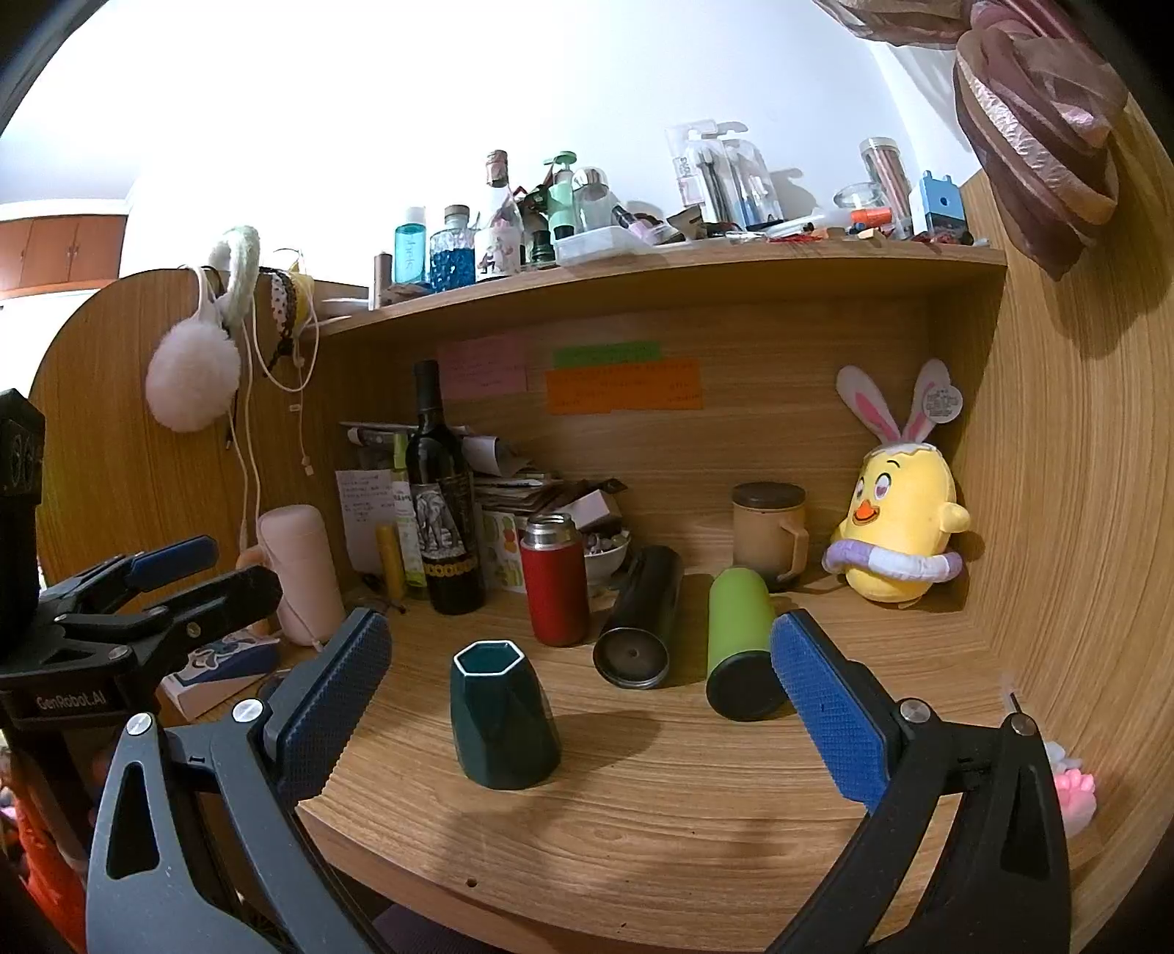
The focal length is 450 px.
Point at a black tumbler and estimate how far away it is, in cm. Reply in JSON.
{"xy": [637, 630], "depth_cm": 35.1}
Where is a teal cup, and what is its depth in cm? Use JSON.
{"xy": [503, 726], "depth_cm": 24.7}
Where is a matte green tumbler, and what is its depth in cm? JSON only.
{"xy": [743, 690], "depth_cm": 29.1}
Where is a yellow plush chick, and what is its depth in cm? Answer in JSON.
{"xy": [902, 508], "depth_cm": 37.1}
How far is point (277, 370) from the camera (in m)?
0.454
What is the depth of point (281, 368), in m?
0.459
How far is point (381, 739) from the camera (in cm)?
29.8
